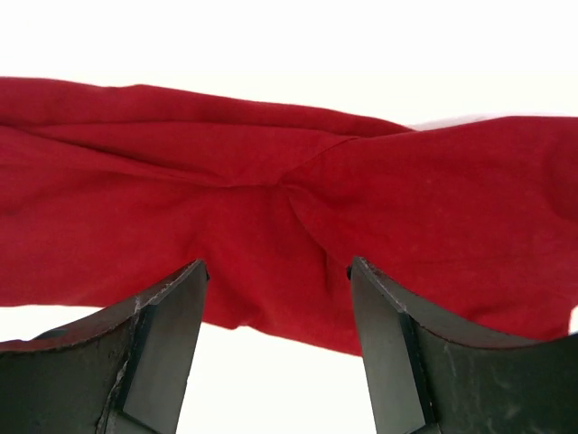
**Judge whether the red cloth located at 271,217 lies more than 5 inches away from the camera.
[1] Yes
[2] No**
1

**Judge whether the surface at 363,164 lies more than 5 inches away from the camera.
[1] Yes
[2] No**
1

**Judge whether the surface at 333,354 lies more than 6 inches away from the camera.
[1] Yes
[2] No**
1

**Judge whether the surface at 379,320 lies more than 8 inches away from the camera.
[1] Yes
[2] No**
2

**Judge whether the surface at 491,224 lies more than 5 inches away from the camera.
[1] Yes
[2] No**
1

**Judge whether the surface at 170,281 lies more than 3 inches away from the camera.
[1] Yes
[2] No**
1

